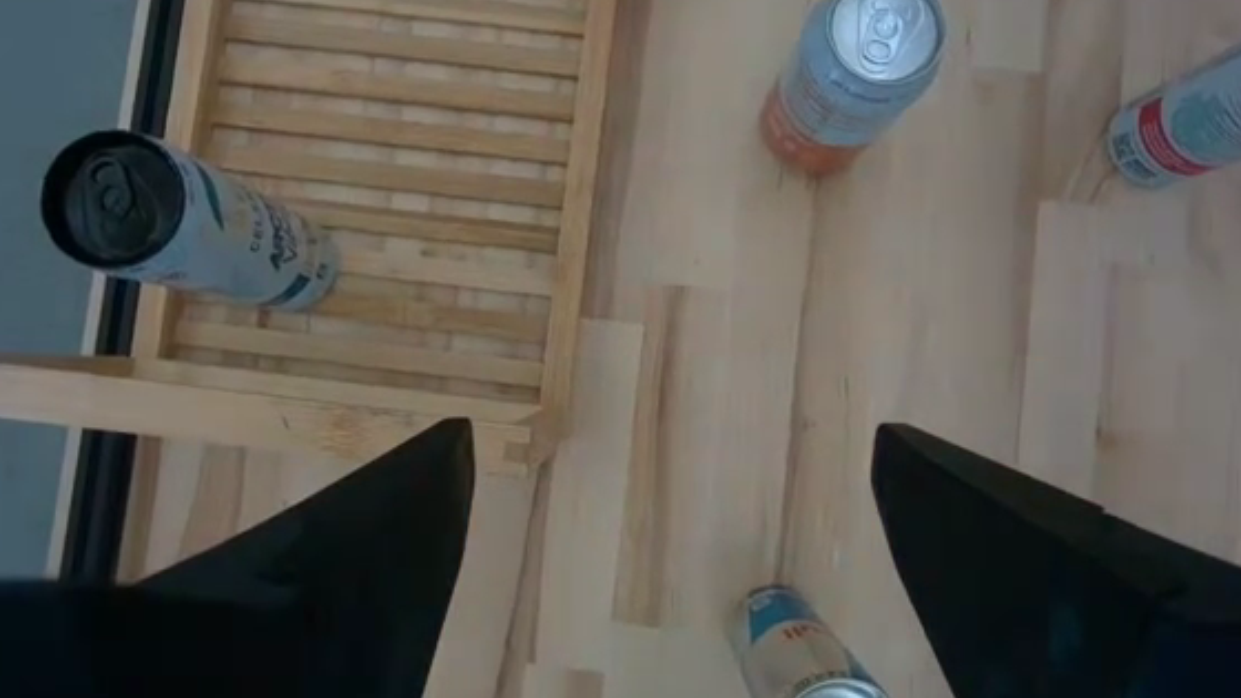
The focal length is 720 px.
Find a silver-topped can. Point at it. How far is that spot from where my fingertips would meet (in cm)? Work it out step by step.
Where the fingertips would meet: at (694, 462), depth ≈ 11.0 cm
Silver-topped can: at (867, 56), depth ≈ 31.6 cm
Ahead = object depth - fingertip depth = 31.6 - 11.0 = 20.6 cm
Right of the fingertips ≈ 9.6 cm
Down from the fingertips ≈ -14.3 cm
Total distance = √(ahead² + right² + down²) = √(20.6² + 9.6² + (-14.3)²) = 26.9 cm
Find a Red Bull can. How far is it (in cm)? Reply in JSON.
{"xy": [812, 685], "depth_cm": 28.3}
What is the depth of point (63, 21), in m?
1.254
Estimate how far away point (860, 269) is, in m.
0.433
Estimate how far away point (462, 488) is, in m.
0.096
